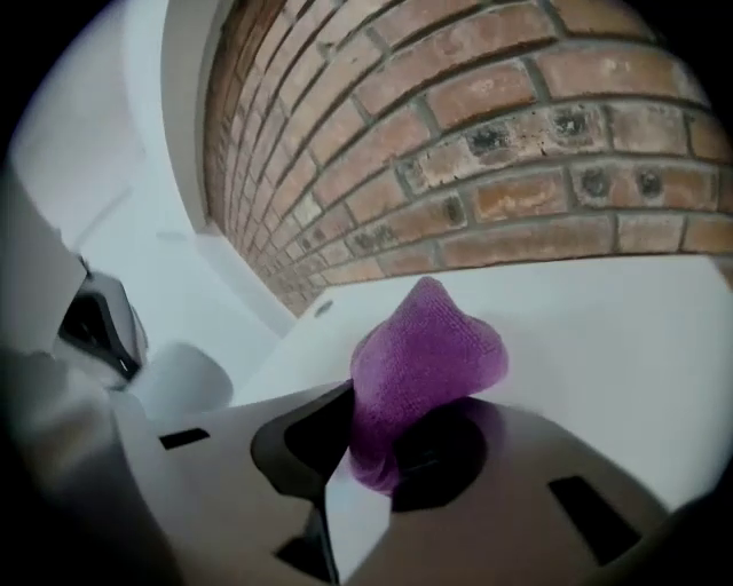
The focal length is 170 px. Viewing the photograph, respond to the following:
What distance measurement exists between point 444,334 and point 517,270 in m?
0.213

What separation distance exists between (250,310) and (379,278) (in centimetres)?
110.3

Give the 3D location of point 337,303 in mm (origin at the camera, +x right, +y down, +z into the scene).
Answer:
(-86, 18, 422)

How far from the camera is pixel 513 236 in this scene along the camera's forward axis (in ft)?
0.574

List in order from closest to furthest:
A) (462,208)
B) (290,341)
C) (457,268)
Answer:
(462,208) < (457,268) < (290,341)

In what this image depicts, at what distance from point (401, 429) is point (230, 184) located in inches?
31.41

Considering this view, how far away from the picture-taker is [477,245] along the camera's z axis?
0.701 feet

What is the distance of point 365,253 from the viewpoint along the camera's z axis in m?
0.353

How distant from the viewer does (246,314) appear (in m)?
1.038

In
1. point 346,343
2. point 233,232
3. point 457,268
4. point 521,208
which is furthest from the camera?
point 233,232

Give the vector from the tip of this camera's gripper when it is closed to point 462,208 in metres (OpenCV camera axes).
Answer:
(0.123, -0.166, 0.087)

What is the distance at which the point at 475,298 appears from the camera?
204mm

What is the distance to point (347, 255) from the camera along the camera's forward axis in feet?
1.282

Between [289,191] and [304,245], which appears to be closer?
[289,191]

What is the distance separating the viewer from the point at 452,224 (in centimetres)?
21.5

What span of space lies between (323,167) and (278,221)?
10.73 inches

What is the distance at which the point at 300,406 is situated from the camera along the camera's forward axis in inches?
2.57

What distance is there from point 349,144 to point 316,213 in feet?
0.562

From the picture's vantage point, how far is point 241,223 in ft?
2.066

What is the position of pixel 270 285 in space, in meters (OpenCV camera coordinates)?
(-0.658, -0.072, 1.028)

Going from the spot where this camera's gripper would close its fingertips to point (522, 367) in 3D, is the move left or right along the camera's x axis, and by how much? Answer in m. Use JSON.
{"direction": "right", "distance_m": 0.142}

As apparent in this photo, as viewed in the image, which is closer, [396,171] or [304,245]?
[396,171]

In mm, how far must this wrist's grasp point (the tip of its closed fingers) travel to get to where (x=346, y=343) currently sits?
191

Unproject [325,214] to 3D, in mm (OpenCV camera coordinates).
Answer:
(-96, -171, 333)

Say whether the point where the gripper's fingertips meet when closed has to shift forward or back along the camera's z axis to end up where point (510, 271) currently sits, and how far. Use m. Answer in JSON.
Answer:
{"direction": "forward", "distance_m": 0.088}

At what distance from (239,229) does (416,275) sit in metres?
0.853

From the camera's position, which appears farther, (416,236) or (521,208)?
(416,236)
